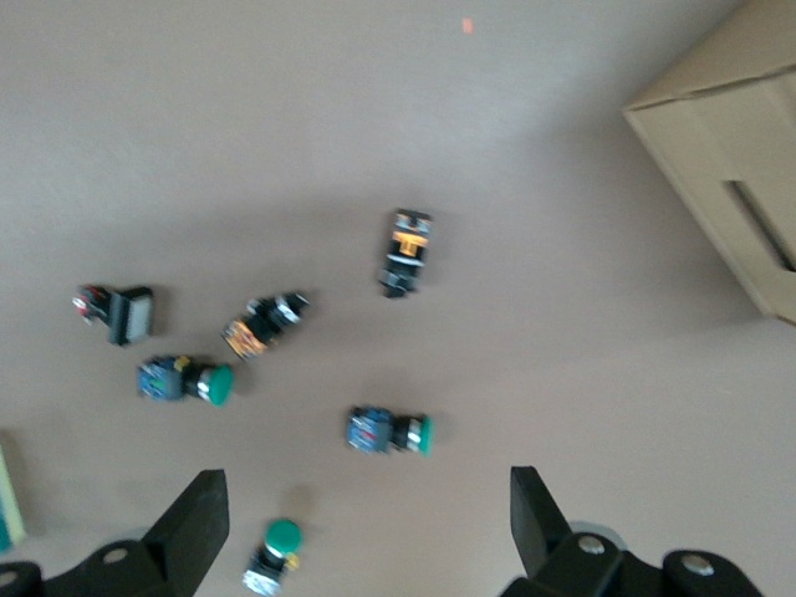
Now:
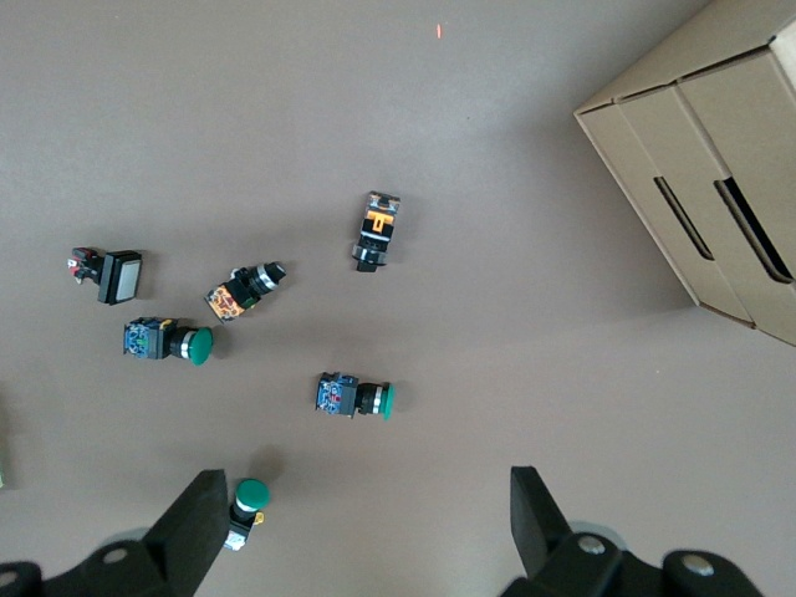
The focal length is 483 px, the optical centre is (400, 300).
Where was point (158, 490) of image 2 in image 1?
hidden
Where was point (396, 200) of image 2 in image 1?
[426, 219]
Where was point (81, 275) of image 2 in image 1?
[90, 315]
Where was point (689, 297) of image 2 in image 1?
[759, 309]
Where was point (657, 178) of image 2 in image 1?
[733, 182]
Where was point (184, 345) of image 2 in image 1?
[202, 384]
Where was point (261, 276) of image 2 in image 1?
[280, 307]
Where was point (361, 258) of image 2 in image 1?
[389, 283]
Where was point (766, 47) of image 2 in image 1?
out of view
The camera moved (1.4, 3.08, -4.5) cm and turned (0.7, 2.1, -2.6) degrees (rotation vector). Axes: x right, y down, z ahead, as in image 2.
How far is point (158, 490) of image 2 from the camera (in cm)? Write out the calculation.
Match in image 1: hidden, so can't triangulate
Depth ~ 54.9 cm
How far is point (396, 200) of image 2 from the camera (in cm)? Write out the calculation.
Match in image 1: (426, 219)
Lens distortion: small
Without the rotation = (426, 219) rotated by (-0.7, -2.1, 2.6) degrees = (412, 226)
Disparity in y = 226 - 200 = 26 px
Pixels from centre = 226 - 300 = -74 px
Depth = (focal length * move down - pixels from centre * move ahead) / disparity = (483 * 3.08 - (-74) * (-4.5)) / 26 = (1487.64 - 333) / 26 = 1154.64 / 26 = 44.4 cm
